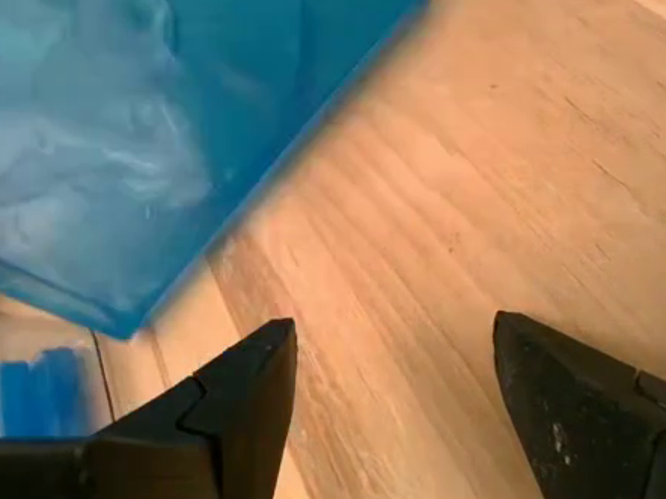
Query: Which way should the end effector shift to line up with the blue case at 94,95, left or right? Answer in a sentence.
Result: I'm going with left.
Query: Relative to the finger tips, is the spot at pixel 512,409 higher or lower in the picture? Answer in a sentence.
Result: In the picture, the spot at pixel 512,409 appears lower than the finger tips.
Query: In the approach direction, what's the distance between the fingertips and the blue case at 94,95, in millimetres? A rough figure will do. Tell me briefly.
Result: 32 millimeters.
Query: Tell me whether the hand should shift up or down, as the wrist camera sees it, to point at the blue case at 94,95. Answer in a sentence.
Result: Shift up, then it points at the blue case at 94,95.
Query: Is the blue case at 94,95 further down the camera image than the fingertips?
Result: No.
